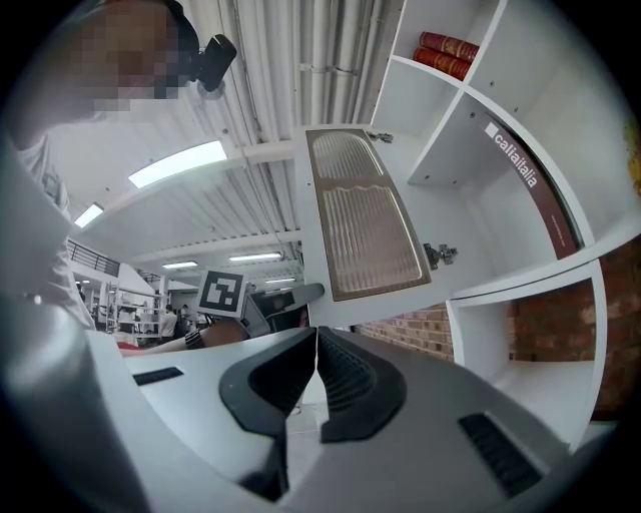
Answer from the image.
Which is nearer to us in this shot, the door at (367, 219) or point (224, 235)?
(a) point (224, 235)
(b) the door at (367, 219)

b

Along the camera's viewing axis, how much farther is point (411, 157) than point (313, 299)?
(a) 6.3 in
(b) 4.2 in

a

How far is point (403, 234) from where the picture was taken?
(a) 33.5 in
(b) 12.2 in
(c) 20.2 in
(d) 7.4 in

b

